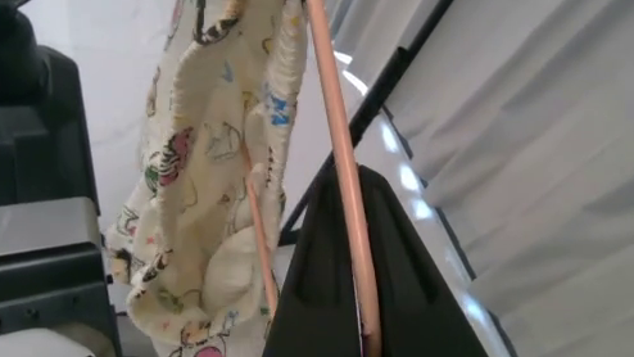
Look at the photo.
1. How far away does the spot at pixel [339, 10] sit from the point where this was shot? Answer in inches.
78.0 in.
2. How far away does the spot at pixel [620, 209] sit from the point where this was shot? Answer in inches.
43.9 in.
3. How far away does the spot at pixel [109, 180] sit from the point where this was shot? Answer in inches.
47.4 in.
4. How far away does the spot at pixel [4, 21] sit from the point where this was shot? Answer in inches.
14.8 in.
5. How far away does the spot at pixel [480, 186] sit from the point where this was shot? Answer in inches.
59.6 in.
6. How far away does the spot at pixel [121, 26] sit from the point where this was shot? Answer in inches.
62.6 in.
